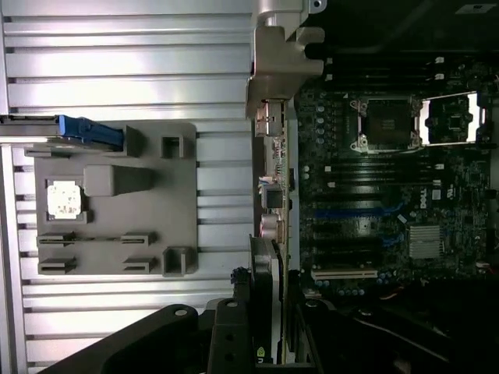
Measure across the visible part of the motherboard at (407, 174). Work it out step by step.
Physical size: about 26.1 cm
Endpoints: (300, 178), (489, 172)
Apparent size = sqrt((489 - 300)^2 + (178 - 172)^2) = 189 px
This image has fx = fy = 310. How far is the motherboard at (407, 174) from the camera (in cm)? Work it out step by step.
Depth = focal length * physical size / apparent size = 310 * 26.1 / 189 = 42.8 cm
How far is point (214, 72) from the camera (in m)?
0.41
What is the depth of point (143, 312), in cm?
43.4
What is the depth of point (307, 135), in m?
0.41
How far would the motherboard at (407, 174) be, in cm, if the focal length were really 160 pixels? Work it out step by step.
Depth = focal length * physical size / apparent size = 160 * 26.1 / 189 = 22.1 cm
